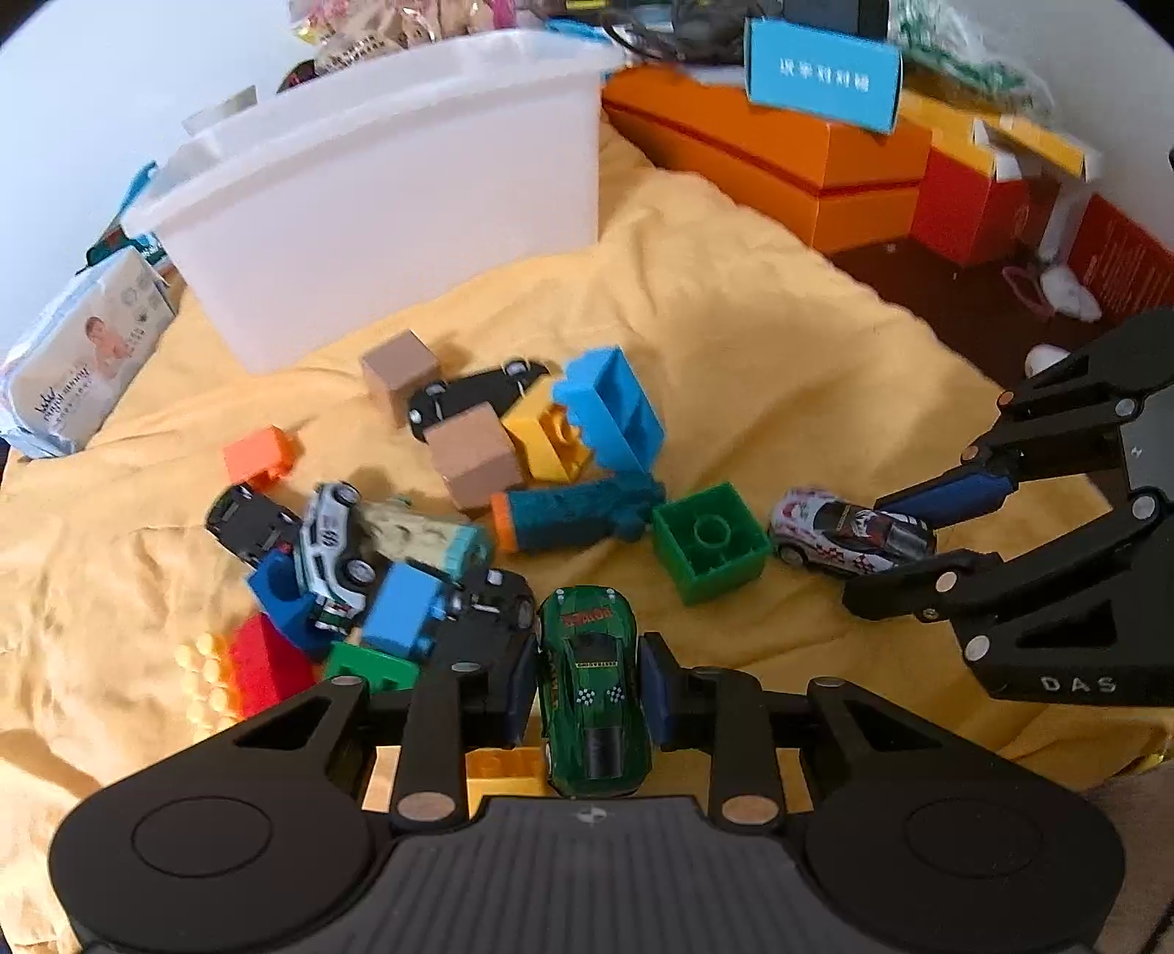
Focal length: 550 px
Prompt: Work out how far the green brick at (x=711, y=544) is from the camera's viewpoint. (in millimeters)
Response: Depth: 175 mm.

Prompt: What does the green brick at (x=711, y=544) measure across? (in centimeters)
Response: Approximately 3.5 cm.

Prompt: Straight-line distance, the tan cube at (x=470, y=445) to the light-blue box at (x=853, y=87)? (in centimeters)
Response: Somewhere around 31.1 cm.

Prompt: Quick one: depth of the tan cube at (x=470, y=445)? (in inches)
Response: Roughly 7.9 in from the viewpoint.

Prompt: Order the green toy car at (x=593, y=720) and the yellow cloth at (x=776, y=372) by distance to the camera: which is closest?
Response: It looks like the green toy car is nearer.

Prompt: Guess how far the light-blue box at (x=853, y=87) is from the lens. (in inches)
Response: 8.8 in, roughly.

